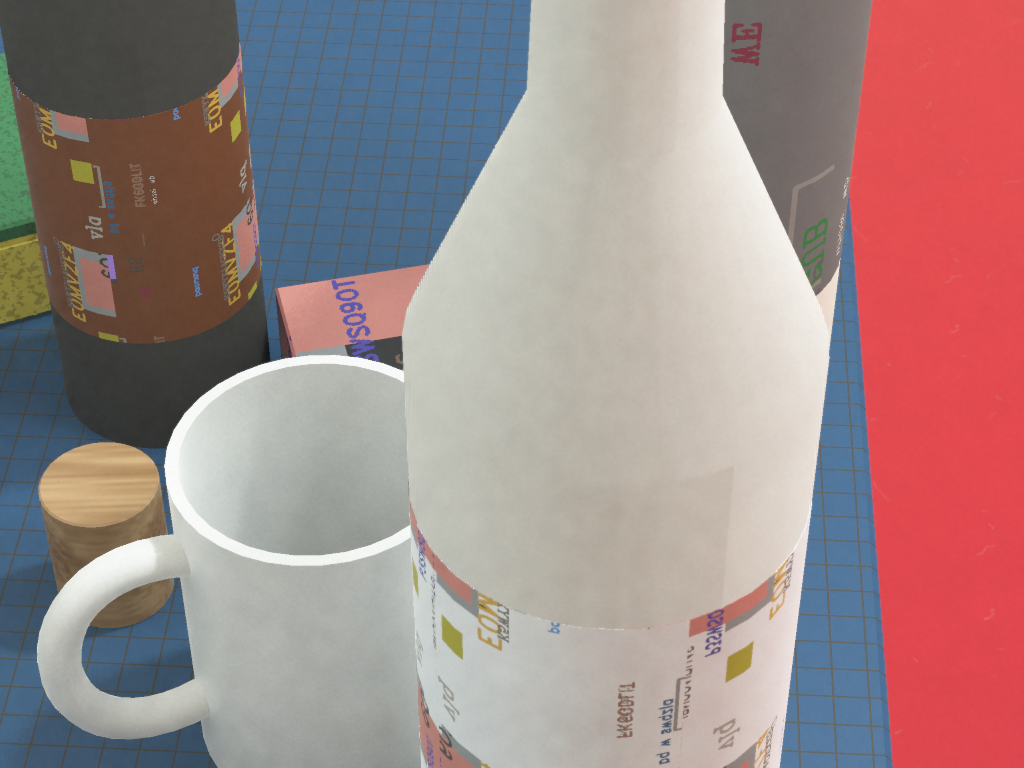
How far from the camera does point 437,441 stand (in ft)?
1.31

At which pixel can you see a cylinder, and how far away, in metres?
(103, 518), 0.583 metres

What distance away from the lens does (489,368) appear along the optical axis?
15.21 inches

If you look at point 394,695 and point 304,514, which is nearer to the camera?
point 394,695

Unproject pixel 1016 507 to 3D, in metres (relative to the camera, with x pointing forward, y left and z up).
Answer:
(1.881, -0.410, -0.100)

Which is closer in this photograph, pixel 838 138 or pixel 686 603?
pixel 686 603

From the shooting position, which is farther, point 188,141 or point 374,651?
point 188,141

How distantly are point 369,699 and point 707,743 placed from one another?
12.0 cm

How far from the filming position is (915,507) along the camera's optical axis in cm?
188.1

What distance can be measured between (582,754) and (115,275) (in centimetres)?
23.8

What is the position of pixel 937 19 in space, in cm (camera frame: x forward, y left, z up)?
(239.9, -44.1, 37.7)

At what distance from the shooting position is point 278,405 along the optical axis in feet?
1.83

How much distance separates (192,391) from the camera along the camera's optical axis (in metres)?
0.65

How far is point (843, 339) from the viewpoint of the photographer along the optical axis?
27.23 inches

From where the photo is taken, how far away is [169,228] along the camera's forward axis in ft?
1.99

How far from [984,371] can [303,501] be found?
58.82 inches

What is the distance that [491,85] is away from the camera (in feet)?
2.58

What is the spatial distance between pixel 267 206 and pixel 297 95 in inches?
2.39
